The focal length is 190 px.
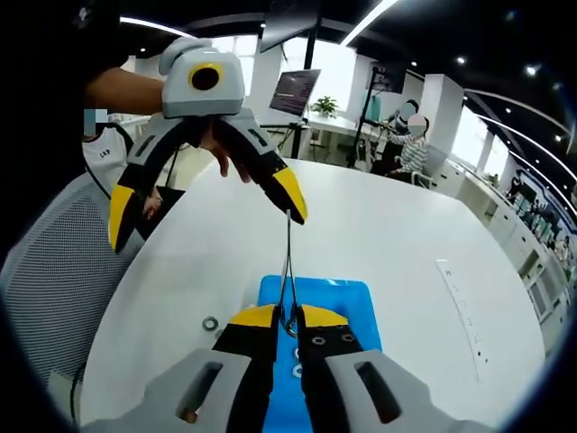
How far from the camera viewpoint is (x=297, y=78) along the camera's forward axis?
0.676 m

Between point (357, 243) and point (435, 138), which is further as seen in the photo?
point (435, 138)

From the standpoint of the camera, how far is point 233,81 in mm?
126

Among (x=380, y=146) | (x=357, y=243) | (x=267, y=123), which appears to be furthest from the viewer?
(x=380, y=146)

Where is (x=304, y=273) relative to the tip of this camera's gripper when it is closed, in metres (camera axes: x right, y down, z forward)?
(0.017, 0.016, 0.146)

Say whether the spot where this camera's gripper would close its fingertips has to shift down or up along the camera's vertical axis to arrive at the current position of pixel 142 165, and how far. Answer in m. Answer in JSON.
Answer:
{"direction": "up", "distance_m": 0.103}

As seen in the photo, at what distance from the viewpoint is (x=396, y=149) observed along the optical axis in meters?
1.936

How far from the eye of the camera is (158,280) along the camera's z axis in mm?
214

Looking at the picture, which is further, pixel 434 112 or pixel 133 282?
pixel 434 112

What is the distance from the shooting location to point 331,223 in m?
0.381

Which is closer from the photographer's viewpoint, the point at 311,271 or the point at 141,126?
the point at 311,271

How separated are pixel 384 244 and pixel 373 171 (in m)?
2.038

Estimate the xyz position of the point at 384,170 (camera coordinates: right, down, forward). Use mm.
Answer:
(1157, -620, 2070)

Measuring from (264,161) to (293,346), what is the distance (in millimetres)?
194

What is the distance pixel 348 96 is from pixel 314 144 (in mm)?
1471

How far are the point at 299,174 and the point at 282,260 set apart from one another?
0.339m

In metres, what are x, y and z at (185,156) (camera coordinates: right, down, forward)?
(-1.625, -1.000, 2.530)

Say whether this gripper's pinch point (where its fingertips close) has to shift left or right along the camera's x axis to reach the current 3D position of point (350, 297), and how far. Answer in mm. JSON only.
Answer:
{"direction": "right", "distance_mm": 70}

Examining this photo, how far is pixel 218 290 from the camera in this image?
0.226 metres

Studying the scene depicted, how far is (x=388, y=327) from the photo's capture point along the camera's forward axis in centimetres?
20.7

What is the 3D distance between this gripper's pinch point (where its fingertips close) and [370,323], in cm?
10.1

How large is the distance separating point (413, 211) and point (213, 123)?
1.847 feet

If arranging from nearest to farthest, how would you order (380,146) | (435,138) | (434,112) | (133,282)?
(133,282), (380,146), (434,112), (435,138)

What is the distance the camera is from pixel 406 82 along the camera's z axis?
2830 mm

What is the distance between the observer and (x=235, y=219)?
0.348 metres

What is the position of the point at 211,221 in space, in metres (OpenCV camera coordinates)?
(-0.145, 0.001, 0.334)

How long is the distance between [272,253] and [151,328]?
0.695 feet
